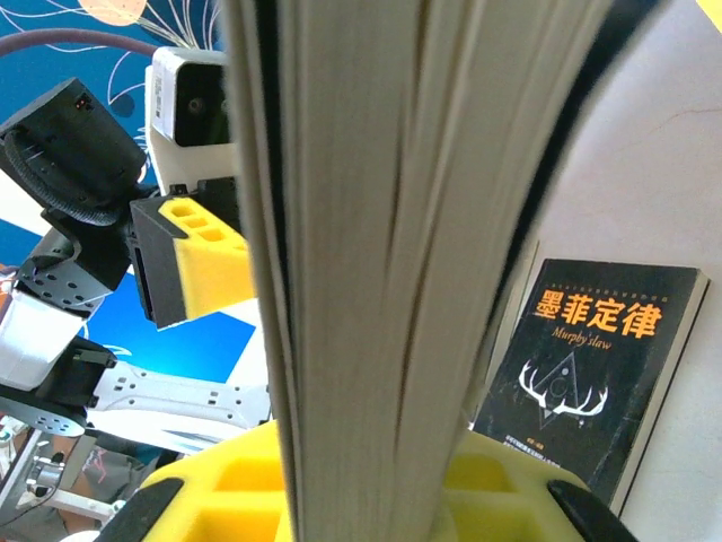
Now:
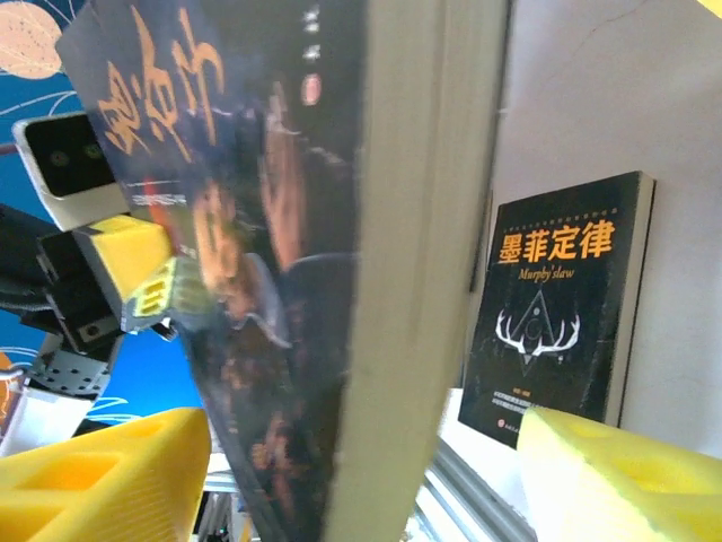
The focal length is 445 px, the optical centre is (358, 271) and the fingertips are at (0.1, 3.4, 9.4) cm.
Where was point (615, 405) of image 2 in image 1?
[627, 480]
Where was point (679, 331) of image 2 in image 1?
[704, 428]
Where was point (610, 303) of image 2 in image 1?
[643, 385]
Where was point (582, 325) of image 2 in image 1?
[610, 398]
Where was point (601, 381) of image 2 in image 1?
[620, 455]
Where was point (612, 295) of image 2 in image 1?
[646, 378]
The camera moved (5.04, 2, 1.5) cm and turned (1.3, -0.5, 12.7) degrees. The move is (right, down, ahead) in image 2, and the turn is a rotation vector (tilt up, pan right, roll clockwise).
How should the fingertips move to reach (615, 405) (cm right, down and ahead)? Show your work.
Match in image 1: (627, 480)
Lens distortion: small
Corrected for the turn = (627, 480) rotated by (-1.3, 0.5, -12.7) degrees = (676, 428)
Parallax in x = 676 − 615 = 61 px
Pixels from centre = 676 − 358 = 318 px
Depth = (focal length × move right − pixels from centre × move ahead) ÷ parallax = (445 × 5.04 − 318 × 1.5) ÷ 61 = (2242.8 − 477) ÷ 61 = 1765.8 ÷ 61 = 28.9 cm
Right of the camera ≈ 16.9 cm
Down from the camera ≈ 8.9 cm
Offset = (right, down, depth) − fingertips = (16.9, 8.9, 28.9) − (0.1, 3.4, 9.4) = (16.8, 5.5, 19.5) cm
Between the fingers? no
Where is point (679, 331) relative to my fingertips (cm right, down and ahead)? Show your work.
Match in image 1: (704, 428)
Lens distortion: small
Corrected for the turn = (704, 428) rotated by (-1.3, 0.5, -12.7) degrees = (740, 359)
Parallax in x = 740 − 679 = 61 px
Pixels from centre = 740 − 358 = 382 px
Depth = (focal length × move right − pixels from centre × move ahead) ÷ parallax = (445 × 5.04 − 382 × 1.5) ÷ 61 = (2242.8 − 573) ÷ 61 = 1669.8 ÷ 61 = 27.4 cm
Right of the camera ≈ 20.0 cm
Down from the camera ≈ 3.8 cm
Offset = (right, down, depth) − fingertips = (20.0, 3.8, 27.4) − (0.1, 3.4, 9.4) = (19.9, 0.4, 18.0) cm
Between the fingers? no
